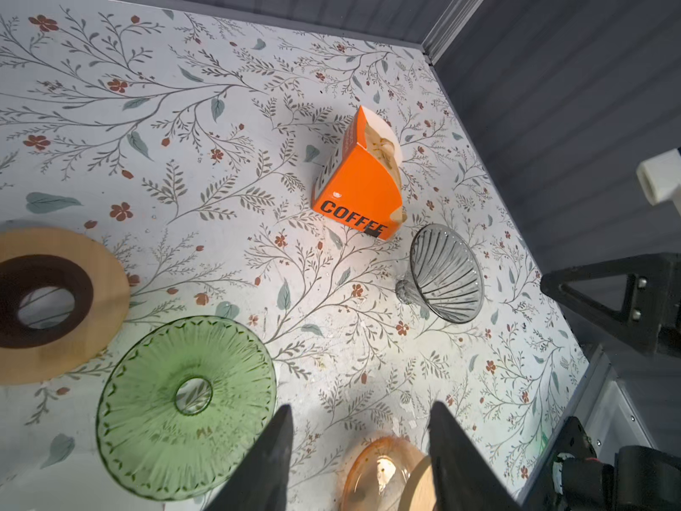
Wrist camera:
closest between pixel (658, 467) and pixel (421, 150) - Pixel (658, 467)
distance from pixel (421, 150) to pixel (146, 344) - 0.472 metres
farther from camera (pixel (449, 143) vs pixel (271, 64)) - Pixel (449, 143)
